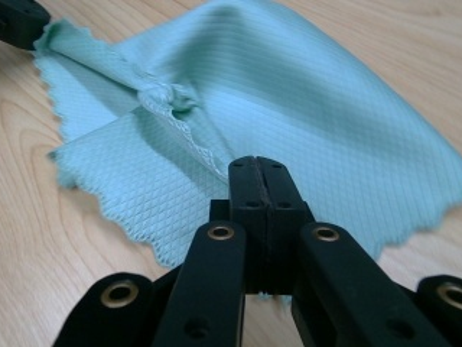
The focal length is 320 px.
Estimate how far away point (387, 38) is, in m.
0.181
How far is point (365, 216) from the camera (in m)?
0.107
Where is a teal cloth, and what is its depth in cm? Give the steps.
Pixel: (233, 84)
Opposite edges: (64, 138), (428, 123)
Span in pixels = sqrt((428 - 64)**2 + (138 - 123)**2) = 364 px
Real span ~ 16.4 cm
Distance = focal length * real span / span in pixels = 320 * 16.4 / 364 = 14.4 cm
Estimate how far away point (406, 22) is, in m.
0.188
